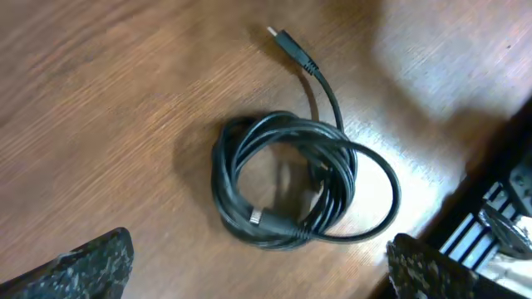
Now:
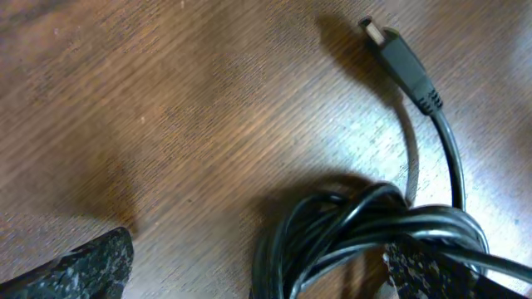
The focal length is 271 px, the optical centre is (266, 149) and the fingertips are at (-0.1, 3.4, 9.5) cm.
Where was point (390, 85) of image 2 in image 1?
[292, 62]
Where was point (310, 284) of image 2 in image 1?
[245, 166]
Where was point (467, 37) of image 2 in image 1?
[341, 36]
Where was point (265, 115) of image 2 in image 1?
[220, 73]
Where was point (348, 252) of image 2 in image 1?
[263, 138]
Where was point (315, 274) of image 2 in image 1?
[246, 156]
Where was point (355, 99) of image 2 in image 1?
[271, 68]
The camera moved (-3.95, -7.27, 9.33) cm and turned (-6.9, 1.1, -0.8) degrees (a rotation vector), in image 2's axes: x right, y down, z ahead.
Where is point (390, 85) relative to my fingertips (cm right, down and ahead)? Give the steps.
Same point in image 1: (292, 62)
Lens distortion: small
With the camera's turn undone = (292, 62) rotated by (6.9, -1.1, 0.8) degrees = (289, 25)
Parallax in x = 289 - 390 = -101 px
Pixels from centre = 289 - 266 = 23 px
Depth = (focal length * move right - pixels from centre * move ahead) / parallax = (271 * (-3.95) - 23 * 9.33) / (-101) = (-1070.45 - 214.59) / (-101) = -1285.04 / (-101) = 12.7 cm
Right of the camera = (x - centre x) * depth / focal length = (390 - 266) * 12.7 / 271 = 5.8 cm
Down from the camera = (y - centre y) * depth / focal length = (85 - 149) * 12.7 / 271 = -3.0 cm
Offset = (right, down, depth) - fingertips = (5.8, -3.0, 12.7) - (-0.1, 3.4, 9.5) = (5.9, -6.4, 3.2) cm
Is that point where the fingertips would close? no
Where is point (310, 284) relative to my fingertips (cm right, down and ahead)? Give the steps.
Same point in image 1: (245, 166)
Lens distortion: small
With the camera's turn undone = (245, 166) rotated by (6.9, -1.1, 0.8) degrees = (240, 133)
Parallax in y = 133 - 284 = -151 px
Pixels from centre = 133 - 149 = -16 px
Depth = (focal length * move down - pixels from centre * move ahead) / parallax = (271 * (-7.27) - (-16) * 9.33) / (-151) = (-1970.17 - (-149.28)) / (-151) = -1820.89 / (-151) = 12.1 cm
Right of the camera = (x - centre x) * depth / focal length = (310 - 266) * 12.1 / 271 = 2.0 cm
Down from the camera = (y - centre y) * depth / focal length = (284 - 149) * 12.1 / 271 = 6.0 cm
Offset = (right, down, depth) - fingertips = (2.0, 6.0, 12.1) - (-0.1, 3.4, 9.5) = (2.1, 2.6, 2.6) cm
Is that point where the fingertips would close? no
